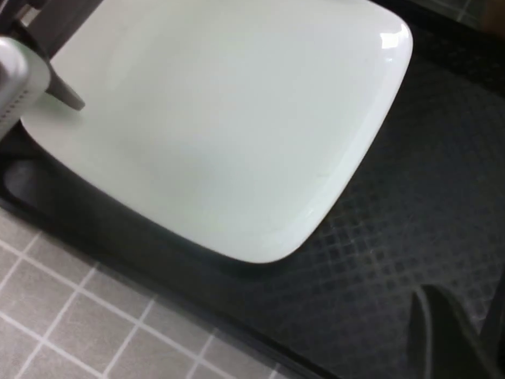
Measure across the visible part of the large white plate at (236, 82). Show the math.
Real span ≈ 24.5 cm
Edges: (88, 19), (359, 163)
Apparent span = √((359 - 88)² + (163 - 19)²) = 307 px
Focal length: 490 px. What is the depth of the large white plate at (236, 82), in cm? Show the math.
Distance from the camera = focal length · real span / apparent span = 490 · 24.5 / 307 = 39.1 cm
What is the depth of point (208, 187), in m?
0.359
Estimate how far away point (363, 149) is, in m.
0.358
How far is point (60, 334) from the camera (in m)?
0.329
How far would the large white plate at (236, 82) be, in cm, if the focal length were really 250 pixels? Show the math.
Distance from the camera = focal length · real span / apparent span = 250 · 24.5 / 307 = 20.0 cm
